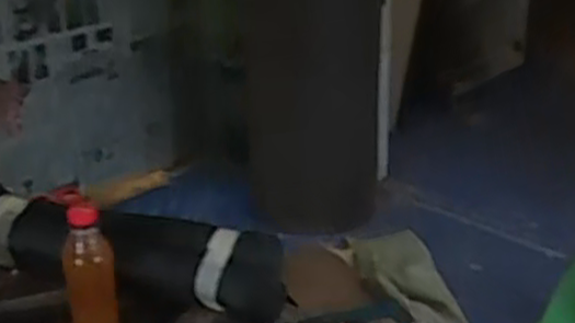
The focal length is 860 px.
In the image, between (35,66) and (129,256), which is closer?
(129,256)

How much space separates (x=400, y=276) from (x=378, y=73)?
113.9 cm

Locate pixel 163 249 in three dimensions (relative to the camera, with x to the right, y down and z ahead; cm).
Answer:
(-13.9, 9.9, 98.0)

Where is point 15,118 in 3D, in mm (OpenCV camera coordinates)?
(-804, -126, 2619)

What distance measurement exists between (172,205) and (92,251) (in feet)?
5.646

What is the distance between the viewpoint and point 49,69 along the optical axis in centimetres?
273.2

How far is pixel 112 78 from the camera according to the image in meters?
2.877

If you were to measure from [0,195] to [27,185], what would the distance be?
1.798 metres

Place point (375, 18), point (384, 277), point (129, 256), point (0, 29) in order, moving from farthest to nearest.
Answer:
point (0, 29) > point (375, 18) > point (384, 277) > point (129, 256)

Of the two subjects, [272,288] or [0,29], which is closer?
[272,288]

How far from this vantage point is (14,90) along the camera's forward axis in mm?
2551

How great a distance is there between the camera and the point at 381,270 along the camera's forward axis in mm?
1407

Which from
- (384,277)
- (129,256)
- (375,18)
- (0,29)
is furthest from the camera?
(0,29)

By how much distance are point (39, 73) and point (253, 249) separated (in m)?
1.850

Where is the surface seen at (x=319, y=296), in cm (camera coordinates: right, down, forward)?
(5.5, 23.3, 148.2)

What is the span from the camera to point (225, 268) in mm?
989

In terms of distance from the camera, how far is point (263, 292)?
1027 mm

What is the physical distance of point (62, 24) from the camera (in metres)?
2.650

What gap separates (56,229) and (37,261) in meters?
0.062

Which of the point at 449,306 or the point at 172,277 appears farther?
the point at 449,306

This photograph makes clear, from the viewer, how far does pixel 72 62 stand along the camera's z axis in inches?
110.02

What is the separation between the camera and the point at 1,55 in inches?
103.99

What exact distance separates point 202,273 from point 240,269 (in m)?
0.050
